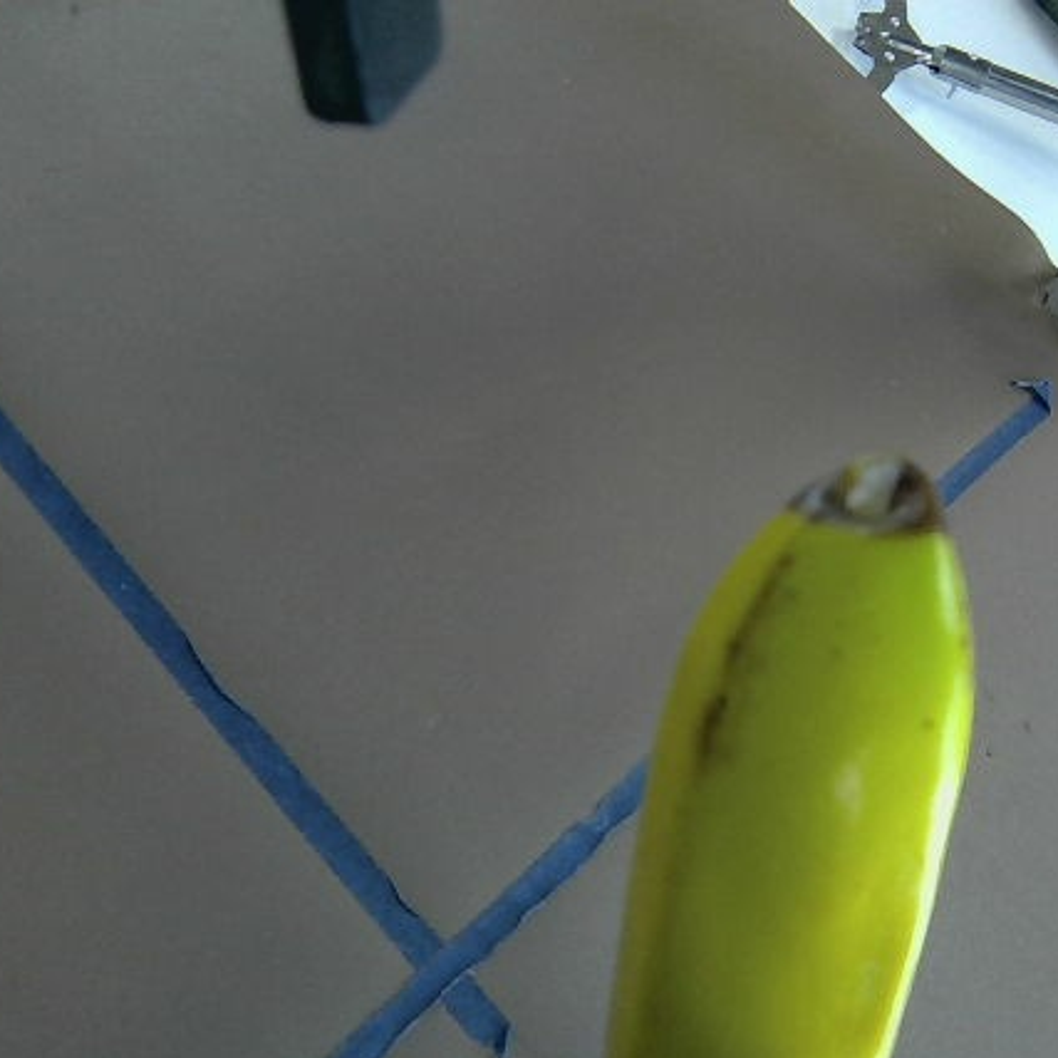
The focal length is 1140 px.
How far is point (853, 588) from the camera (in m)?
0.115
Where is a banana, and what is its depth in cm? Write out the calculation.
Position in the image: (813, 732)
Endpoints: (646, 805), (941, 857)
Size in pixels = sqrt((941 - 646)**2 + (857 - 805)**2) = 300 px
Real size ~ 3.1 cm
Depth = focal length * real size / size in pixels = 1140 * 3.1 / 300 = 11.8 cm
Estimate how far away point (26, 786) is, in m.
0.282
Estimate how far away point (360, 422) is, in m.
0.358
